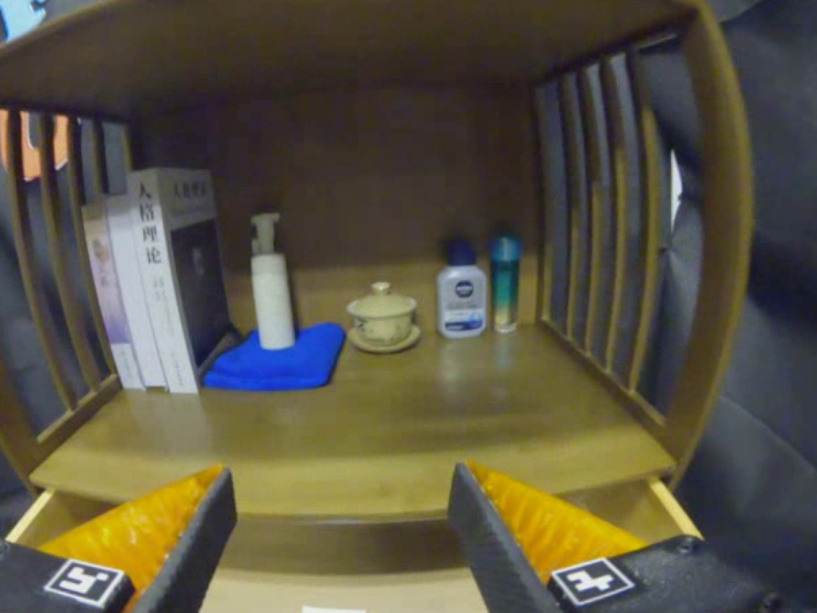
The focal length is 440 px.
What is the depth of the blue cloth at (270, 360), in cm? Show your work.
Real size ≈ 14.3 cm
Edge pixels: (209, 368), (338, 353)
Apparent size = sqrt((338 - 209)^2 + (368 - 353)^2) = 130 px
Depth = focal length * real size / apparent size = 440 * 14.3 / 130 = 48.4 cm
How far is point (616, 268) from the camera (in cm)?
33.4
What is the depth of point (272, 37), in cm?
27.7
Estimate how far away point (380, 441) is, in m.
0.332
